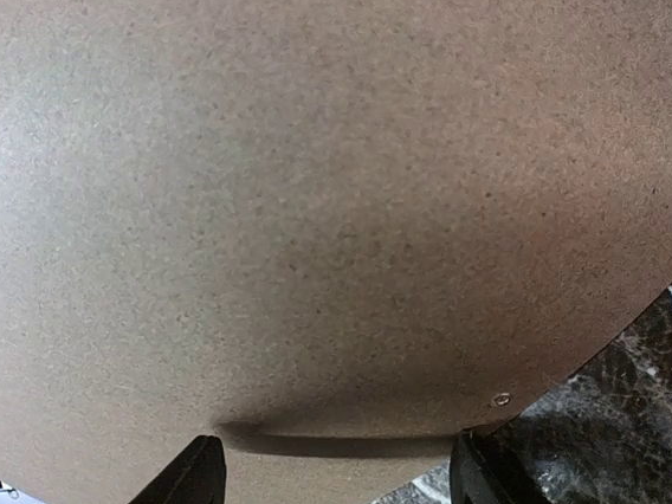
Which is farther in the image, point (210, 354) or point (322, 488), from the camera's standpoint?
point (322, 488)

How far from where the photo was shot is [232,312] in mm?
73

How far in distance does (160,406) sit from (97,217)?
0.055m

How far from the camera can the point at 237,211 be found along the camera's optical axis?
62 millimetres

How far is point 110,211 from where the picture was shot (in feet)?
0.207

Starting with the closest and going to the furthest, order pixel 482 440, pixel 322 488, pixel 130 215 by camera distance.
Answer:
pixel 130 215, pixel 482 440, pixel 322 488

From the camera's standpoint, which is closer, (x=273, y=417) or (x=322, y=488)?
(x=273, y=417)

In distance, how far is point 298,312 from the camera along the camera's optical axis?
7.2cm

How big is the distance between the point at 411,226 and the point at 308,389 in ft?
0.144

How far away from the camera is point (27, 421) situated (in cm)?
11.4

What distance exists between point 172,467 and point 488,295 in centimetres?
7.2

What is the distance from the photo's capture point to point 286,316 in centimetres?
7.2

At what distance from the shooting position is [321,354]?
0.077 meters

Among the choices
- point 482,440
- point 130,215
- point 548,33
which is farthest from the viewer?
point 482,440

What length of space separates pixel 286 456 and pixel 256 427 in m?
0.015

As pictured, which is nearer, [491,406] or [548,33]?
[548,33]

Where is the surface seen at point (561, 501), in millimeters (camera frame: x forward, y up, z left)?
(76, -61, -55)

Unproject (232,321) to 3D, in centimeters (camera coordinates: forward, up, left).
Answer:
(7.4, -1.3, 2.0)

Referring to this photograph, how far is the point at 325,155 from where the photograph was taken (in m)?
0.056

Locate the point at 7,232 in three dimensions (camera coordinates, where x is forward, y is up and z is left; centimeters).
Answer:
(6.7, 0.4, 7.0)

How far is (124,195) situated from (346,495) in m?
0.111

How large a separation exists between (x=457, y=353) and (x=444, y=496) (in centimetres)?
5.9

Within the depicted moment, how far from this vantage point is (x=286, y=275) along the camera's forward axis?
2.66 inches
